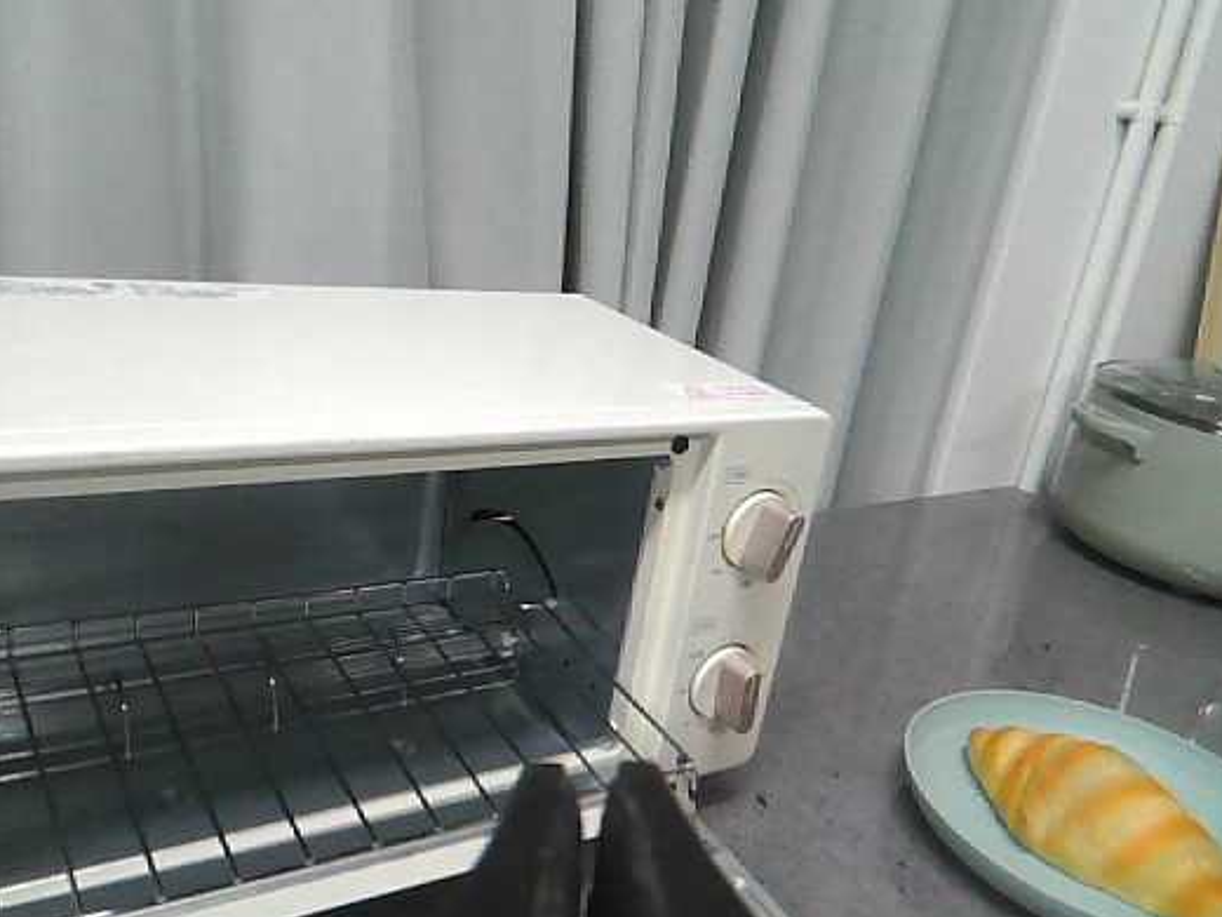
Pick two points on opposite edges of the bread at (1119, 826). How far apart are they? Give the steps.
Actual size ≈ 5.8 cm
Endpoints: (1089, 881), (1148, 774)
Size in pixels = sqrt((1148 - 1089)^2 + (881 - 774)^2) = 122 px
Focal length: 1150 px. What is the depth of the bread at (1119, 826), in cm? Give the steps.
Distance from the camera = focal length * actual size / size in pixels = 1150 * 5.8 / 122 = 54.7 cm
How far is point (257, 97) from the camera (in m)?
0.617
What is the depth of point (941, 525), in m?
0.977
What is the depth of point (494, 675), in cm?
56.7
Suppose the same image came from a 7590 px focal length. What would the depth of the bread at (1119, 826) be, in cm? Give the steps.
Distance from the camera = focal length * actual size / size in pixels = 7590 * 5.8 / 122 = 360.8 cm
